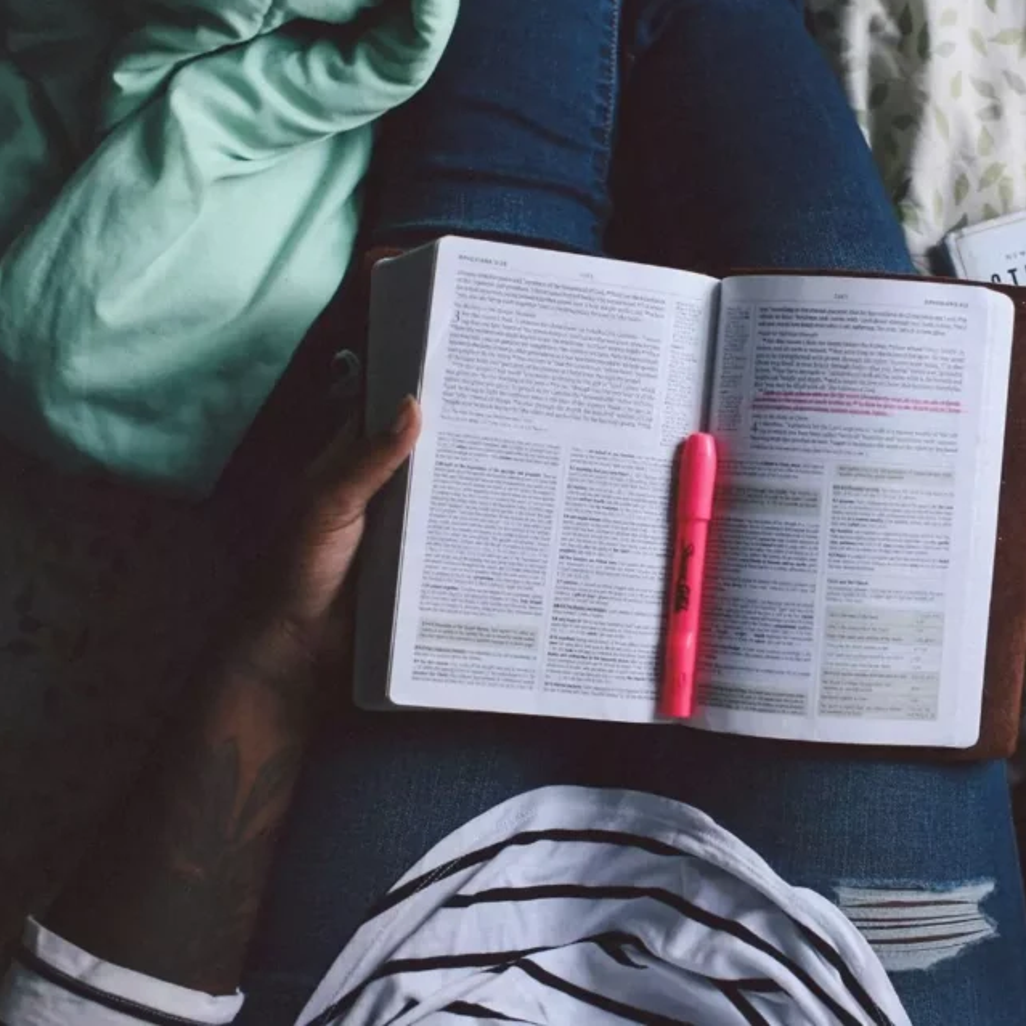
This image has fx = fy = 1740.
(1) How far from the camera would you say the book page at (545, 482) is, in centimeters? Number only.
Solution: 72.3
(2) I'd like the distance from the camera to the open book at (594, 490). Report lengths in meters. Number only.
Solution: 0.727
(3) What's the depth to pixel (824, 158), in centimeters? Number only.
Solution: 81.7
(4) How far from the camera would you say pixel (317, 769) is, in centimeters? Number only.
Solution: 75.8
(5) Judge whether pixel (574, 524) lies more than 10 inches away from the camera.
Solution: Yep.
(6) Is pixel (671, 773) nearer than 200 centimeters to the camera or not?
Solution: Yep.
